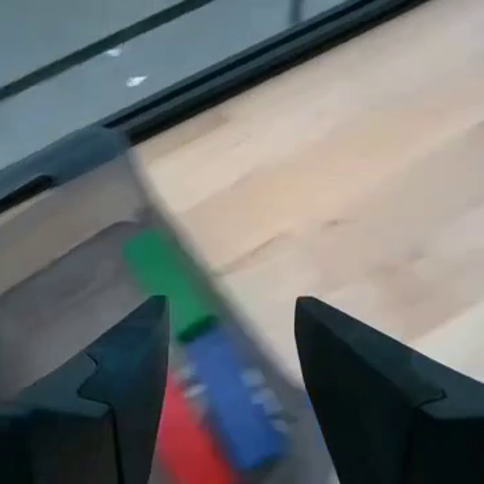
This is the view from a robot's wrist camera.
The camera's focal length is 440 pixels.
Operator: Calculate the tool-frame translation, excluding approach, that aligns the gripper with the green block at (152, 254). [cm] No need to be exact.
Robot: 3 cm to the left and 4 cm down.
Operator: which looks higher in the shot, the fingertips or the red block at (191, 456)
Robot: The fingertips.
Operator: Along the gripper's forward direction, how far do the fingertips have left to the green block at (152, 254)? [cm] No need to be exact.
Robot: Approximately 14 cm.
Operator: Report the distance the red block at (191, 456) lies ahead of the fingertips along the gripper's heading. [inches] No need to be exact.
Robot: Approximately 2 in.
